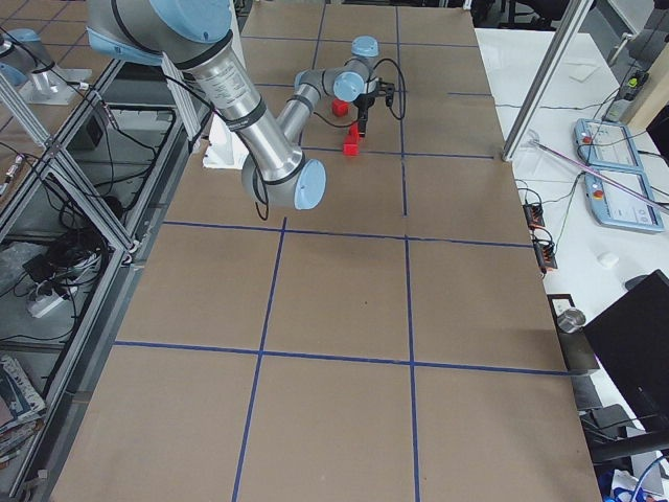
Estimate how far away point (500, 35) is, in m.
2.180
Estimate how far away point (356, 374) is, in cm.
98.9
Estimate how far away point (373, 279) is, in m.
1.149
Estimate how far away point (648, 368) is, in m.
0.829
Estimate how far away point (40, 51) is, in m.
1.595
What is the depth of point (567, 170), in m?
1.567
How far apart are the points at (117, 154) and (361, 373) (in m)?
2.326
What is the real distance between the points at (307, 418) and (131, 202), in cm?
188.5
